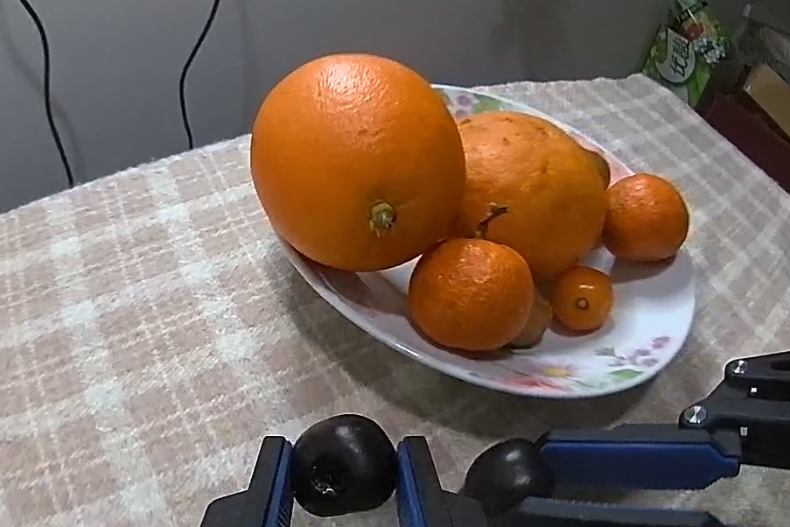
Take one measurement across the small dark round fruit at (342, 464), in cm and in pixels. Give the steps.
True size ≈ 2.1 cm
Opposite edges: (335, 417), (351, 512)
Size in the image = √((351 − 335)² + (512 − 417)²) = 96 px
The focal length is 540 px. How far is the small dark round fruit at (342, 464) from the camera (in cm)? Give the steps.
Depth = focal length × true size / size in the image = 540 × 2.1 / 96 = 11.8 cm
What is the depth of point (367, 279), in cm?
18.5
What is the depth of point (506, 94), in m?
0.340
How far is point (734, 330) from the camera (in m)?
0.222
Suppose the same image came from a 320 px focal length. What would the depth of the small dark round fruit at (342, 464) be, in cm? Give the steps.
Depth = focal length × true size / size in the image = 320 × 2.1 / 96 = 7.0 cm
